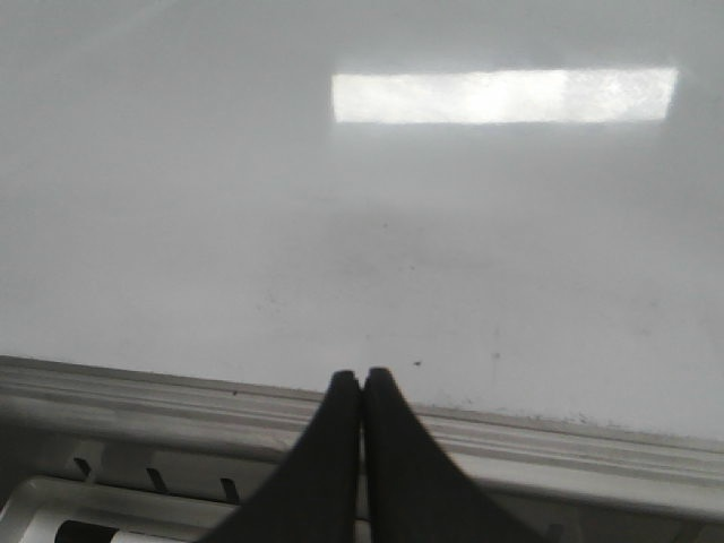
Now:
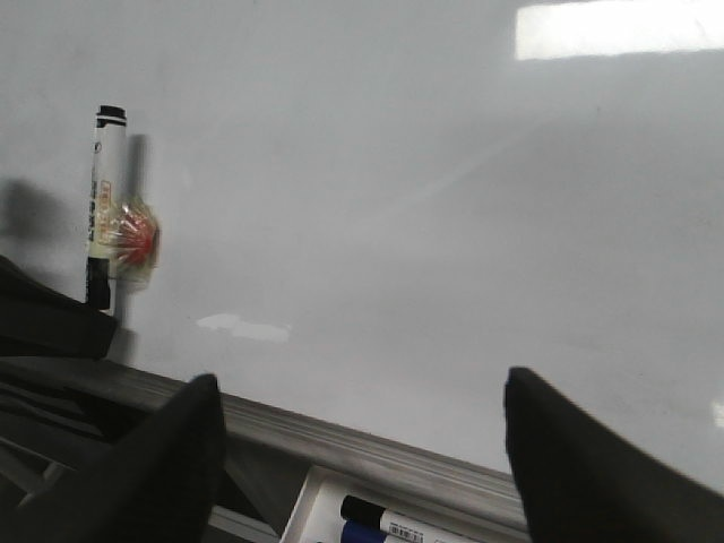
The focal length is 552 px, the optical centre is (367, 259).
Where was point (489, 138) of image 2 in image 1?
out of view
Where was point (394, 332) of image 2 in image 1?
[82, 212]
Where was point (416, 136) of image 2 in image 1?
out of view
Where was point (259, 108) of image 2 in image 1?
out of view
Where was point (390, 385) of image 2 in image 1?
[72, 286]
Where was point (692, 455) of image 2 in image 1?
[451, 331]
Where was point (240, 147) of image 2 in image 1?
out of view
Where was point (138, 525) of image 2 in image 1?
on the gripper
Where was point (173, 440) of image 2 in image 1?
on the gripper
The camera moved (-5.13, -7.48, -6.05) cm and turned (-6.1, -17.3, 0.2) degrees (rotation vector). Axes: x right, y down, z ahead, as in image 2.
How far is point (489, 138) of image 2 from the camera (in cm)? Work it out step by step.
Match in image 1: out of view, so can't triangulate
Depth by eye ≈ 26.4 cm
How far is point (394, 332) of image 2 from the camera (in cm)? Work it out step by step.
Match in image 1: (82, 212)
Lens distortion: small
With the camera's turn undone = (82, 212) rotated by (6.1, 17.3, -0.2) degrees = (267, 160)
Disparity in y = 160 - 332 = -172 px
Pixels from centre = 160 - 259 = -99 px
Depth = (focal length * move down - pixels from centre * move ahead) / disparity = (552 * (-7.48) - (-99) * (-6.05)) / (-172) = (-4128.96 - 598.95) / (-172) = -4727.91 / (-172) = 27.5 cm
